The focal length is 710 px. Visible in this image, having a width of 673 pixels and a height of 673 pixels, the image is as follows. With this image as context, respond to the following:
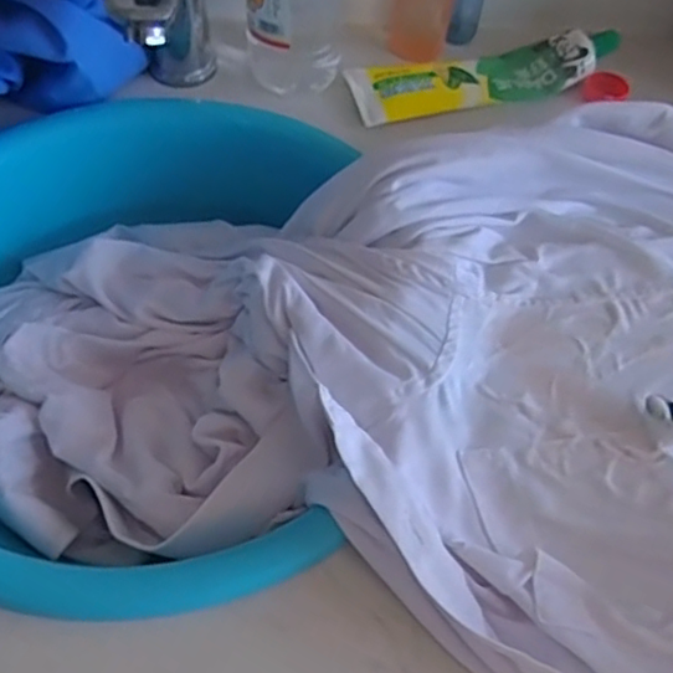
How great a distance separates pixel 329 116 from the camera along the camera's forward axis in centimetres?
51.3

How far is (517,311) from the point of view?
16.40 inches

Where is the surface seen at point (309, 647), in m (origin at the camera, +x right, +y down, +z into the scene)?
(-0.012, 0.135, 0.309)

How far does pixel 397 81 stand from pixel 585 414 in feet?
0.903

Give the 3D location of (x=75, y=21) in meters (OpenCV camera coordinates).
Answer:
(-0.159, -0.192, 0.433)

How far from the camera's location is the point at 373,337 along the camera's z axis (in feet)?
1.259

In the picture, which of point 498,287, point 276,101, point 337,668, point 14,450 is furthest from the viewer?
point 276,101

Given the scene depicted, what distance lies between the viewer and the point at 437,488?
0.340m

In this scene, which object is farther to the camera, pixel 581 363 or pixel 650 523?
pixel 581 363

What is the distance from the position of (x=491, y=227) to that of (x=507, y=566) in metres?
0.209

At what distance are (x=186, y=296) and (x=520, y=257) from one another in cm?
20.8

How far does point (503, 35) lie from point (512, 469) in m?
0.416

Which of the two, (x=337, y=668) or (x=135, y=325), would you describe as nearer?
(x=337, y=668)

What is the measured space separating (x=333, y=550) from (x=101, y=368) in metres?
0.200

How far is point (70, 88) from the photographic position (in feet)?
1.507

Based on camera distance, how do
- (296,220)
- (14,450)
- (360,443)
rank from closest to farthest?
(360,443) → (14,450) → (296,220)

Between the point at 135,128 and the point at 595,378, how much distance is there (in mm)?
343

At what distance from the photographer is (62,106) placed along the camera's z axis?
46.8 centimetres

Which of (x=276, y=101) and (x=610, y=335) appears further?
(x=276, y=101)

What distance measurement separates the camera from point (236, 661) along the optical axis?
30.3cm

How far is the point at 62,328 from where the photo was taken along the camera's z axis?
43.7 centimetres

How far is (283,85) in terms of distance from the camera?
0.531 metres

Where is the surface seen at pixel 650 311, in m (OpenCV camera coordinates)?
(0.188, -0.015, 0.427)
